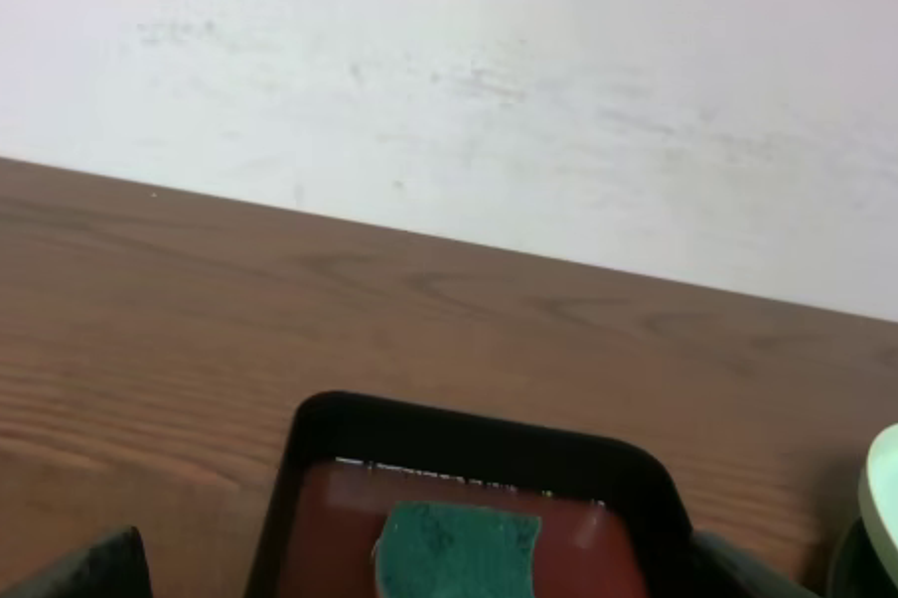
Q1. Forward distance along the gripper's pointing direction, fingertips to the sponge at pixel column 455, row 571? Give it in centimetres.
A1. 11.8 cm.

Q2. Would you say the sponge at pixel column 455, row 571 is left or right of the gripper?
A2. Right.

